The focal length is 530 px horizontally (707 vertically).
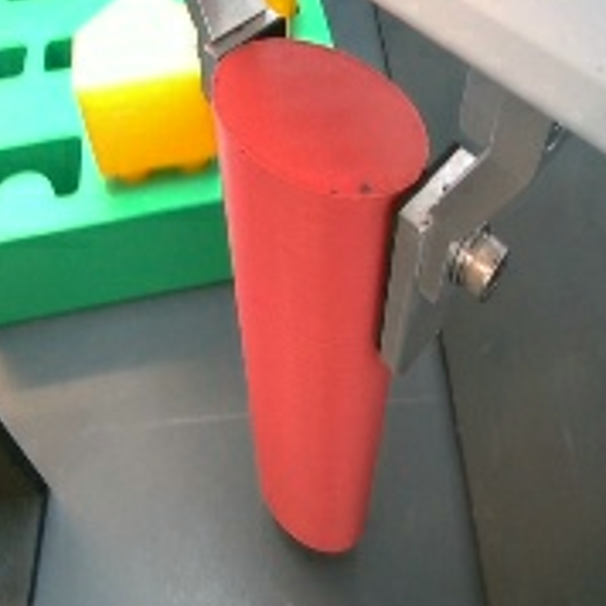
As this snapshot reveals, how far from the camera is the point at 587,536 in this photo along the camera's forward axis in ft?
0.672

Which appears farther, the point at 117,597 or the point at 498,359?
the point at 498,359

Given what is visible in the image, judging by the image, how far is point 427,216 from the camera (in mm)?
111

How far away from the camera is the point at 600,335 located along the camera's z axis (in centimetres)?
22.5

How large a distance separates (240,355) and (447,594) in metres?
0.142

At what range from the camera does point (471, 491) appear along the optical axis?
25.0cm

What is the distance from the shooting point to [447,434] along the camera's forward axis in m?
0.275

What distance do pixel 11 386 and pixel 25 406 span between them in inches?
0.57

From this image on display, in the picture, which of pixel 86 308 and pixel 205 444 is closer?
pixel 205 444

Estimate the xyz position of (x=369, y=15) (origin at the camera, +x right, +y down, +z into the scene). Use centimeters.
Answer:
(5.5, -17.8, 45.3)

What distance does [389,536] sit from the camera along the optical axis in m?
0.249

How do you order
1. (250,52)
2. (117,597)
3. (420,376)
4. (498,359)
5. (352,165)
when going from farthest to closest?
(420,376) → (498,359) → (117,597) → (250,52) → (352,165)

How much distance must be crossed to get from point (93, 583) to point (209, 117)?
0.177 meters

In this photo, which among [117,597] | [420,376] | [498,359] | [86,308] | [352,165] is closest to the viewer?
[352,165]

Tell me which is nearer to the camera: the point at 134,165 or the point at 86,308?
the point at 134,165

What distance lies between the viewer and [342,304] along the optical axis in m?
0.135

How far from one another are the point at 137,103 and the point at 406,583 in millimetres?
210

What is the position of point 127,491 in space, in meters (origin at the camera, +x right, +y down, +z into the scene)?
(-0.087, 0.071, 0.259)

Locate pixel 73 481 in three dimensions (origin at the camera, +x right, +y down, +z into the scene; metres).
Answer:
(-0.116, 0.068, 0.262)

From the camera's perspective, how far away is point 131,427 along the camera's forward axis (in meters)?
0.277

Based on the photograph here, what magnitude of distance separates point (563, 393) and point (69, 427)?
0.243 meters

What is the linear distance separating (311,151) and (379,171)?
16mm

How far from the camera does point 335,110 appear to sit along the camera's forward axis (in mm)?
130
